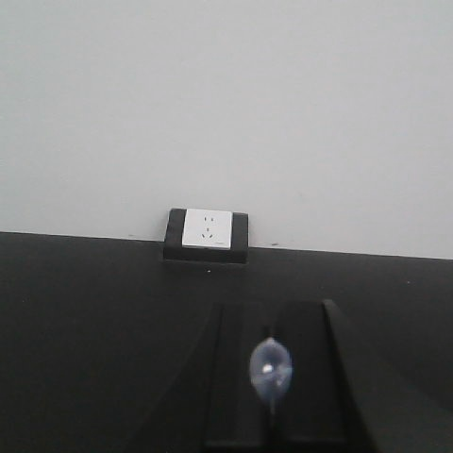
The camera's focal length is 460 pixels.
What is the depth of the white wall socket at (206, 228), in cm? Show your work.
True span ≈ 8.4 cm
Opposite edges: (184, 227), (232, 230)
Span in pixels = √((232 - 184)² + (230 - 227)²) = 48 px
Depth = focal length × true span / span in pixels = 460 × 8.4 / 48 = 80.5 cm
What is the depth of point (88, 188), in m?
0.84
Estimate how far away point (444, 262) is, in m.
0.91
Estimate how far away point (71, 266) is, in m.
0.74
